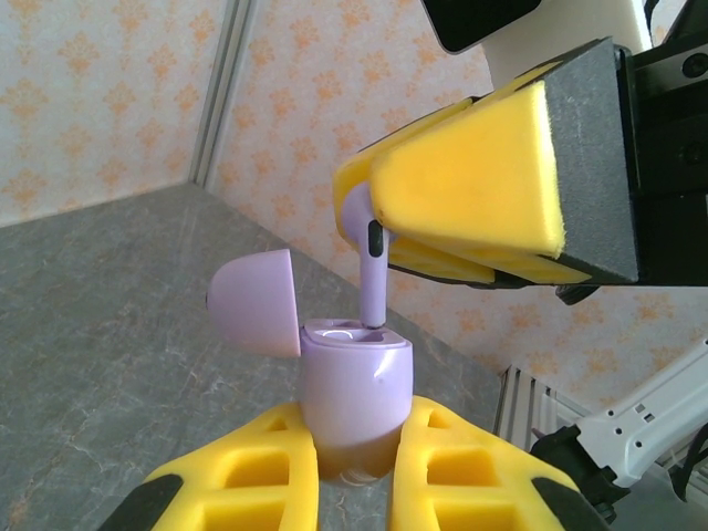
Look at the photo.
Operator: depth of the open charging case @ (354, 387)
Robot: roughly 0.073 m
Operator: depth of the lilac earbud @ (374, 266)
Robot: roughly 0.090 m
Operator: depth of the surface at (417, 194)
Robot: roughly 0.087 m
Operator: depth of the table @ (100, 299)
Robot: roughly 0.543 m
Operator: depth of the surface at (151, 60)
Robot: roughly 0.678 m
Operator: depth of the surface at (705, 207)
Robot: roughly 0.109 m
Operator: How much distance separates the camera from the surface at (293, 382)?
Robot: roughly 0.558 m
